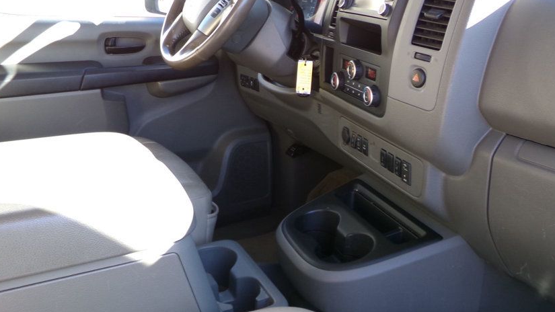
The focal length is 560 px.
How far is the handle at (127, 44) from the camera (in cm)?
163.0
